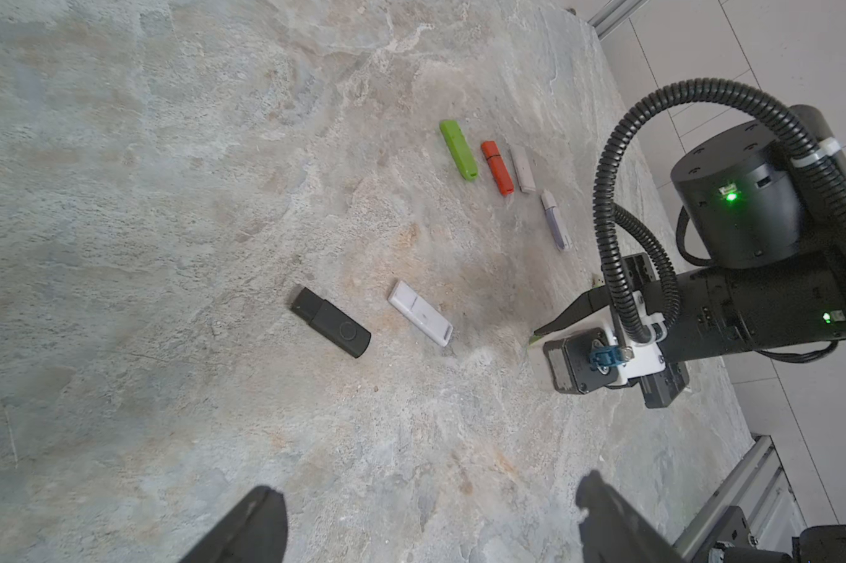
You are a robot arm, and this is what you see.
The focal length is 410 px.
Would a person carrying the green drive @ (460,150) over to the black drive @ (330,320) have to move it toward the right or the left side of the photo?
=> left
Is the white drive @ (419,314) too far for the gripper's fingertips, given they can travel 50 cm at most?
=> no
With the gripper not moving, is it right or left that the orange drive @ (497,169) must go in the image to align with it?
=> left
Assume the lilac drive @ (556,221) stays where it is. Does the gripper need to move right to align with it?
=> yes
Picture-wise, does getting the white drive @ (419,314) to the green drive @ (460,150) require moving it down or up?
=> up
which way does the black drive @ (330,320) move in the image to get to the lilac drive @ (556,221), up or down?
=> up
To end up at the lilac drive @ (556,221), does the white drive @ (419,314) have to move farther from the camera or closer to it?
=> farther
